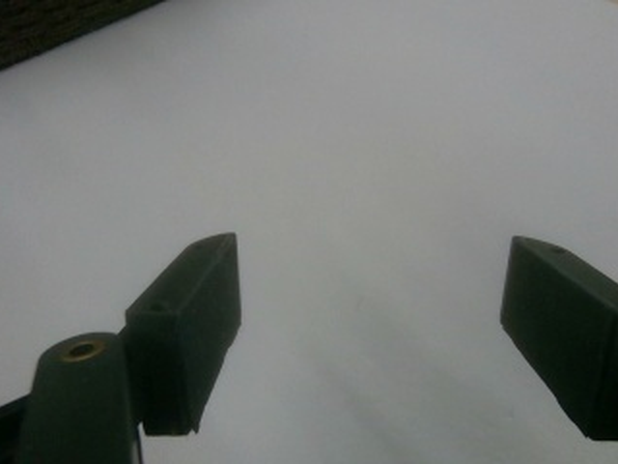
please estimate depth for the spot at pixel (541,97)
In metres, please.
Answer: 0.27 m
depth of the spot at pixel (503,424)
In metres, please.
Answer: 0.16 m
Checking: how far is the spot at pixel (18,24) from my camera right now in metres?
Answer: 0.33 m
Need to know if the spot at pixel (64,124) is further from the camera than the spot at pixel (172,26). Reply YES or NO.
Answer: NO
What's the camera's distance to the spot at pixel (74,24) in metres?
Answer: 0.35 m
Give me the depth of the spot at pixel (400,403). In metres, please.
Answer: 0.17 m
